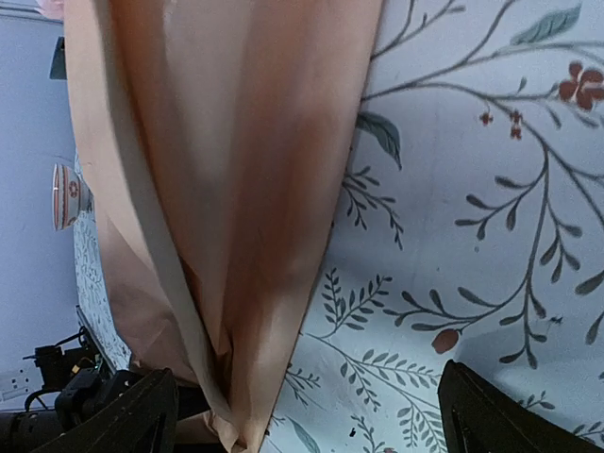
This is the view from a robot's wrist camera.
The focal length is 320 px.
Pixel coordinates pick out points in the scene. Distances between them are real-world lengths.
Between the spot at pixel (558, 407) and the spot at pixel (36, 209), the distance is 88.6cm.
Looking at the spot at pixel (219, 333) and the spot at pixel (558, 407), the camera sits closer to the spot at pixel (558, 407).
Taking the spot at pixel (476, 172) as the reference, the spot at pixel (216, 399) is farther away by 7.2cm.
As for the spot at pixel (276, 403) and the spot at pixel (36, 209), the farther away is the spot at pixel (36, 209).
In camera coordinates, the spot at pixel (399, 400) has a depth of 11.0cm.
